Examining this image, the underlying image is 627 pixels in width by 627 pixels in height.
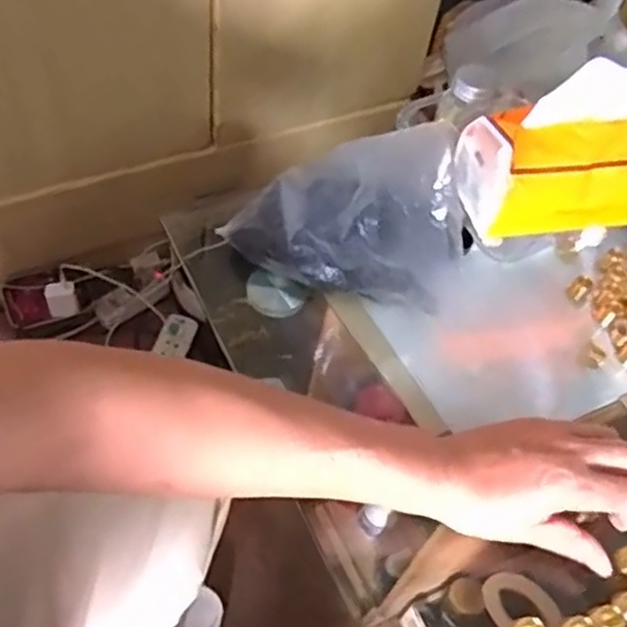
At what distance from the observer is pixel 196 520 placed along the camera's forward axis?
52.5 centimetres

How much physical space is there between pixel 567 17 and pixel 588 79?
0.564 metres

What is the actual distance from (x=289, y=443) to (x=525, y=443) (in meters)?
0.163

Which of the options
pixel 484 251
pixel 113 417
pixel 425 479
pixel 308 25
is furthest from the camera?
pixel 308 25

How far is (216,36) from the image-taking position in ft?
3.389

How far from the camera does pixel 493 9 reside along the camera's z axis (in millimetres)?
1143

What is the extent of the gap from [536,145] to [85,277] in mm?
793

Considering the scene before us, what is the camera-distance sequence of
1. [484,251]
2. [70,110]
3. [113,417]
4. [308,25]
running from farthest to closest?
[70,110] → [308,25] → [484,251] → [113,417]

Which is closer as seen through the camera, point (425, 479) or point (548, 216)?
point (425, 479)

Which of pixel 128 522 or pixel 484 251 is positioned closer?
pixel 128 522

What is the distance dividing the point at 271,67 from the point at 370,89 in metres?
0.191

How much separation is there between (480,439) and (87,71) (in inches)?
46.10

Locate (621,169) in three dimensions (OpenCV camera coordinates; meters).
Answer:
(0.240, -0.112, 0.579)

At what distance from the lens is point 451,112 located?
0.703 metres

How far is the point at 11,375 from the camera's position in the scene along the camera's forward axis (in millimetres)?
330

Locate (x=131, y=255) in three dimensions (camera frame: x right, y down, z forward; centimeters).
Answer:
(-31.8, -10.1, 121.3)

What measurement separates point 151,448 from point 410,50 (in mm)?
961

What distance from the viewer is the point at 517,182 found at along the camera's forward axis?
558 mm

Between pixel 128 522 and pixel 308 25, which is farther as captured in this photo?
pixel 308 25

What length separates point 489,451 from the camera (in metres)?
0.473

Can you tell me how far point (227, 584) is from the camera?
0.911 m

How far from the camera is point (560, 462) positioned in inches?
17.90

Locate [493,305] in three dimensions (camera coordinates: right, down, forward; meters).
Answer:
(0.170, -0.007, 0.686)
